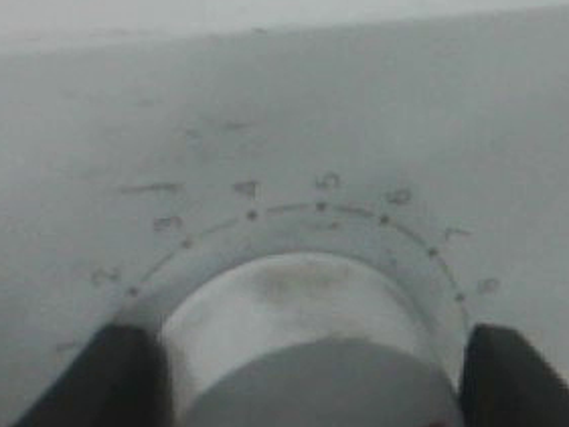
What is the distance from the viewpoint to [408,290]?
0.391 feet

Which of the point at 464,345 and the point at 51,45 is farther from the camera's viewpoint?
the point at 464,345

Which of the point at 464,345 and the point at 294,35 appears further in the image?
the point at 464,345

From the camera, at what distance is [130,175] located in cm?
10.8

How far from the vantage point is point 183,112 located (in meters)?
0.10

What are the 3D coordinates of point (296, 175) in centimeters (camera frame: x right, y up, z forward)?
(0.1, 0.4, 11.1)

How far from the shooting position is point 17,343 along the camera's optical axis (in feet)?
0.38

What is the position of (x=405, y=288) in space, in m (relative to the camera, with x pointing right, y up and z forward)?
(0.014, -0.009, 0.119)

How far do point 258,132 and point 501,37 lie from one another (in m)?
0.03

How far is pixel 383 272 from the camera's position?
11.8 cm

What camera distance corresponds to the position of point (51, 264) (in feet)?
0.36

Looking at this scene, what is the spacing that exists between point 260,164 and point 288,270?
0.01m

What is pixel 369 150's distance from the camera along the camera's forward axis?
111mm

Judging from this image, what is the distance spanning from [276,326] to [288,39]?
0.097ft

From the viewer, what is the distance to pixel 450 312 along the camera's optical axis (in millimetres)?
122

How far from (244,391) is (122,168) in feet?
0.09

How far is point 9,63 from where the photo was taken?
9.9 cm

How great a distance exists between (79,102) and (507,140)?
4.7 centimetres

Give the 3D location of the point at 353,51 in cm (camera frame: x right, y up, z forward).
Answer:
(0.7, 1.7, 10.6)
